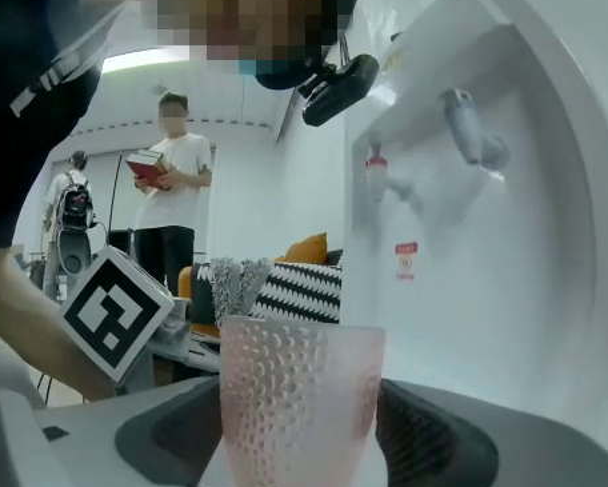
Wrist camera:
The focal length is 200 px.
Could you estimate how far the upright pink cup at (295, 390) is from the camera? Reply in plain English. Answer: Around 0.06 m.
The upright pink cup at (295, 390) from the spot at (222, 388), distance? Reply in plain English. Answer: I'd say 0.03 m.
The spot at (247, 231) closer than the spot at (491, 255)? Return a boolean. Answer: false
